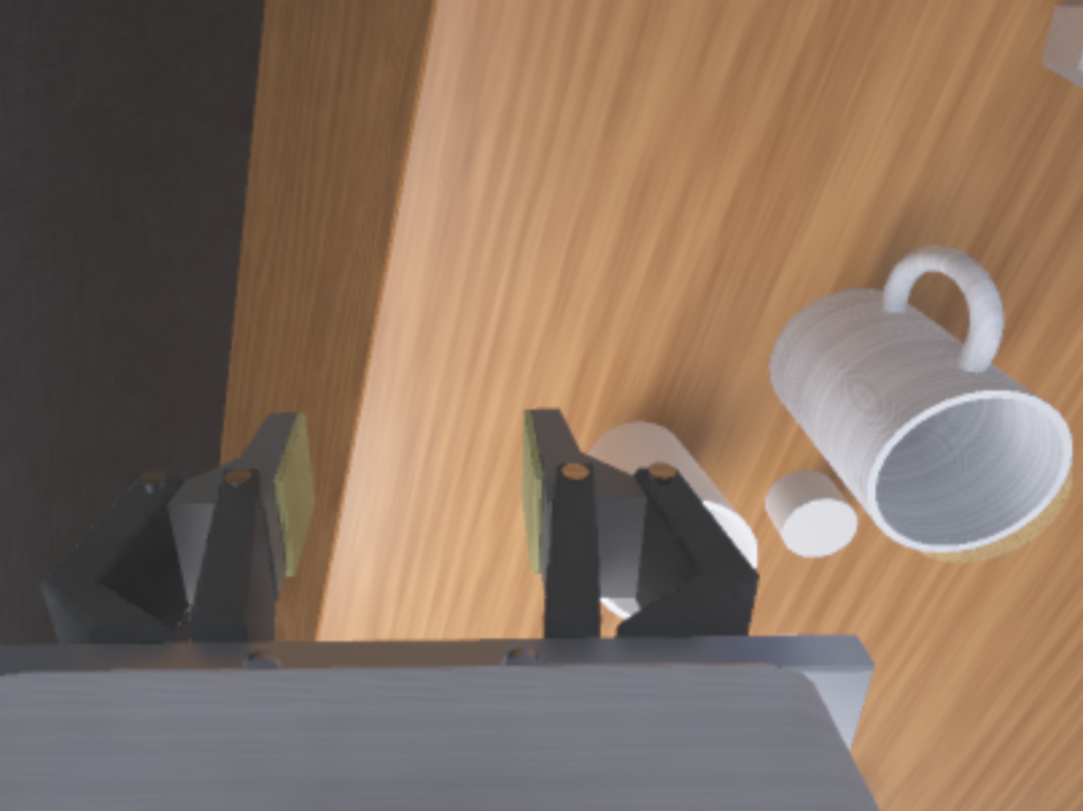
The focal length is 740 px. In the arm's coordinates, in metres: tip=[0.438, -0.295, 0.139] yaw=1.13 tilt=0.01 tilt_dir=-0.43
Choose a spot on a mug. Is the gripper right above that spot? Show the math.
Mug: at (906, 373)
Going straight down, the gripper lands at: (434, 204)
Offset right in the image ≈ 0.182 m
Offset up in the image ≈ -0.050 m
Image right, in the arm's axes = (cos(yaw), sin(yaw)) = (cos(1.13), sin(1.13)) = (0.427, 0.904)
Image up, in the arm's axes = (-sin(yaw), cos(yaw)) = (-0.904, 0.427)
Move = offset right × image right + offset up × image up = 0.182 × (0.427, 0.904) + (-0.050) × (-0.904, 0.427) = (0.123, 0.143) m
Target = tip + move = (0.438, -0.295) + (0.123, 0.143) = (0.561, -0.152) m
Distance to move = √(0.123² + 0.143²) = 0.189 m
Lined up (within 0.02 m)? 0.189 ≥ 0.02, so no
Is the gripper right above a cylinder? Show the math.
Cylinder: at (809, 513)
Going straight down, the gripper lands at: (434, 204)
Offset right in the image ≈ 0.185 m
Offset up in the image ≈ -0.158 m
Image right, in the arm's axes = (cos(yaw), sin(yaw)) = (cos(1.13), sin(1.13)) = (0.427, 0.904)
Image up, in the arm's axes = (-sin(yaw), cos(yaw)) = (-0.904, 0.427)
Move = offset right × image right + offset up × image up = 0.185 × (0.427, 0.904) + (-0.158) × (-0.904, 0.427) = (0.222, 0.100) m
Target = tip + move = (0.438, -0.295) + (0.222, 0.100) = (0.660, -0.195) m
Distance to move = √(0.222² + 0.100²) = 0.243 m
Lined up (within 0.02 m)? 0.243 ≥ 0.02, so no
